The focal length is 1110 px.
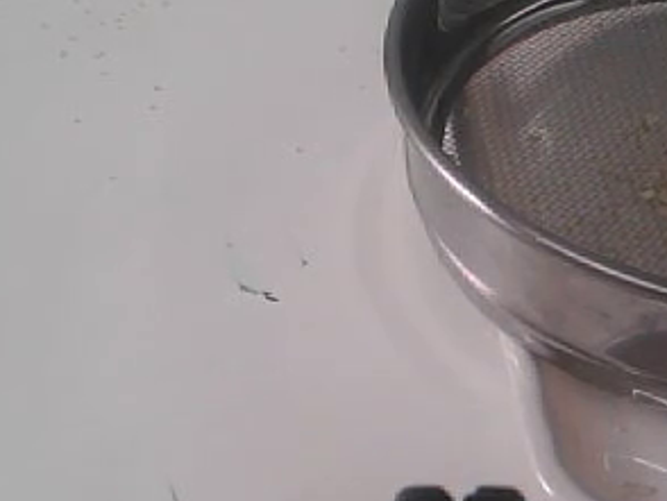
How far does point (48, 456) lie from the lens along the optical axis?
0.973ft

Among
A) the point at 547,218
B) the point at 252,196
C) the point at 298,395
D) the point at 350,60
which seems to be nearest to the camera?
the point at 298,395

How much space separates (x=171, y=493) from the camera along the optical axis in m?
0.283

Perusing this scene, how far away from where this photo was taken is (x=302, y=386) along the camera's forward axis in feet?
0.988

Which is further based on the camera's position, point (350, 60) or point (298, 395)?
point (350, 60)

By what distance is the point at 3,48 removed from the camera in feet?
1.451

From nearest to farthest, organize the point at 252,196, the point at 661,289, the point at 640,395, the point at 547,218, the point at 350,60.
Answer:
the point at 661,289 < the point at 640,395 < the point at 547,218 < the point at 252,196 < the point at 350,60

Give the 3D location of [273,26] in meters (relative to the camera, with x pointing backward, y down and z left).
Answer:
(-0.431, -0.085, 0.022)

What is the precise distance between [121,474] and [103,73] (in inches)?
7.17

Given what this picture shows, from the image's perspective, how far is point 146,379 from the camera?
1.020 feet

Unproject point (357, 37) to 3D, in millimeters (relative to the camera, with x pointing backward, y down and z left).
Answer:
(-419, -79, -9)

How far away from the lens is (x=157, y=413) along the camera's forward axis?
0.301m

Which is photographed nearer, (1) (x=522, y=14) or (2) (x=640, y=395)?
(2) (x=640, y=395)

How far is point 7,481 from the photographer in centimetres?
29.3

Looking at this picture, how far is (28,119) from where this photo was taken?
0.407 metres

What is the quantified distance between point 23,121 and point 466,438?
21.0 centimetres

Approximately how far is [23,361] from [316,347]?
0.269 feet

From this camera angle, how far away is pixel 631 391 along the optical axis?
27.2cm

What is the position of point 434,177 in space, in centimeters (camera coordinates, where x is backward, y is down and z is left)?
(-27.3, -1.8, -2.5)

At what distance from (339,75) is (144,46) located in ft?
0.261

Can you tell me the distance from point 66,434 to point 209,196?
9.5 centimetres

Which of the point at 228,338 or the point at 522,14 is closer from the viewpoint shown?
the point at 228,338

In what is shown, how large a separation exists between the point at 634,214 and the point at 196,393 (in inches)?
5.33
